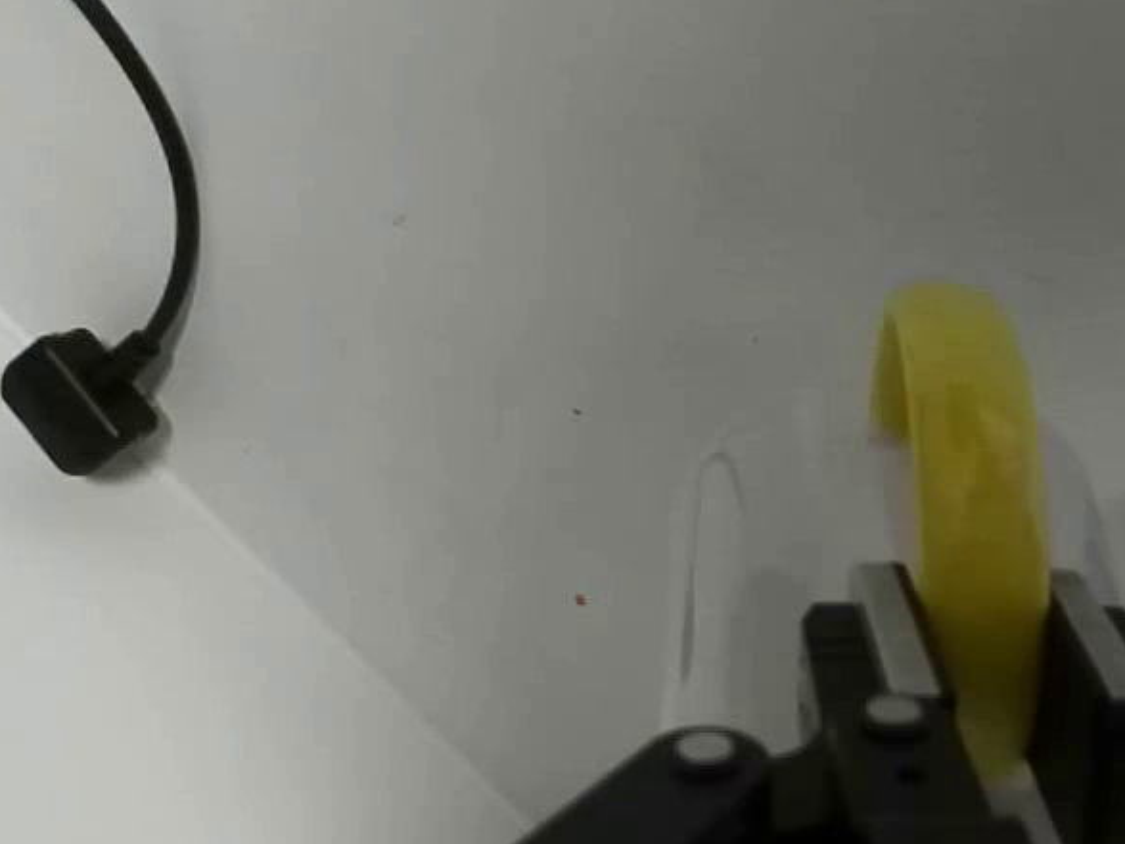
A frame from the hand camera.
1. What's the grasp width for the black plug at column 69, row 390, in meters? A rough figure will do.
approximately 0.06 m
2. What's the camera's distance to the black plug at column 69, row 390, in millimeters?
approximately 483 mm
